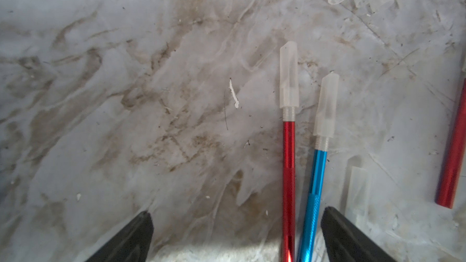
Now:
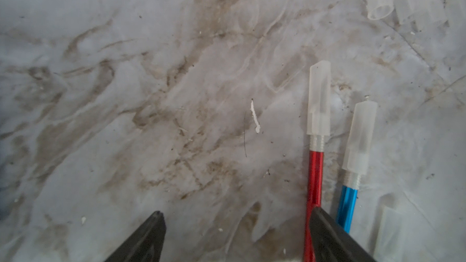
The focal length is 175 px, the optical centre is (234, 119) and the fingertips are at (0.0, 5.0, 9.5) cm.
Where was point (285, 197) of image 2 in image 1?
[265, 164]
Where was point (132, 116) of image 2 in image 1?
[120, 98]
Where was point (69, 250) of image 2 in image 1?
[66, 225]
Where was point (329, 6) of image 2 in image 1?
out of view
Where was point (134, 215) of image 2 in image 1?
[127, 188]
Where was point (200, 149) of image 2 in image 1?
[185, 125]
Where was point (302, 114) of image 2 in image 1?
[275, 90]
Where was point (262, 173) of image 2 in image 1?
[242, 144]
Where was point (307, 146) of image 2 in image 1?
[281, 117]
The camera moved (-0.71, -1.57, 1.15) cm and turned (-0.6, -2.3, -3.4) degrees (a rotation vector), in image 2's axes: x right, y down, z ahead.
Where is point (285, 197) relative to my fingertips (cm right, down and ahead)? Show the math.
Same point in image 1: (265, 164)
Lens distortion: small
Corrected for the turn = (265, 164) rotated by (0.6, 2.3, 3.4) degrees = (270, 164)
Shift in y = 164 - 197 = -33 px
Pixels from centre = 164 - 119 = 45 px
Depth = (focal length · move down - pixels from centre · move ahead) / shift = (175 · (-1.57) - 45 · 1.15) / (-33) = (-274.75 - 51.75) / (-33) = -326.5 / (-33) = 9.9 cm
Right of the camera ≈ 2.9 cm
Down from the camera ≈ 4.1 cm
From the fingertips = (right, down, depth) - fingertips = (2.9, 4.1, 9.9) - (0.0, 5.0, 9.5) = (2.9, -0.9, 0.4) cm
Between the fingers? maybe
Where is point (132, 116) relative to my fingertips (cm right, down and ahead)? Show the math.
Same point in image 1: (120, 98)
Lens distortion: small
Corrected for the turn = (120, 98) rotated by (0.6, 2.3, 3.4) degrees = (131, 90)
Shift in y = 90 - 116 = -26 px
Pixels from centre = 90 - 119 = -29 px
Depth = (focal length · move down - pixels from centre · move ahead) / shift = (175 · (-1.57) - (-29) · 1.15) / (-26) = (-274.75 - (-33.35)) / (-26) = -241.4 / (-26) = 9.3 cm
Right of the camera = (x - centre x) · depth / focal length = (132 - 234) · 9.3 / 175 = -5.4 cm
Down from the camera = (y - centre y) · depth / focal length = (116 - 119) · 9.3 / 175 = -0.2 cm
From the fingertips = (right, down, depth) - fingertips = (-5.4, -0.2, 9.3) - (0.0, 5.0, 9.5) = (-5.4, -5.2, -0.2) cm
Between the fingers? no
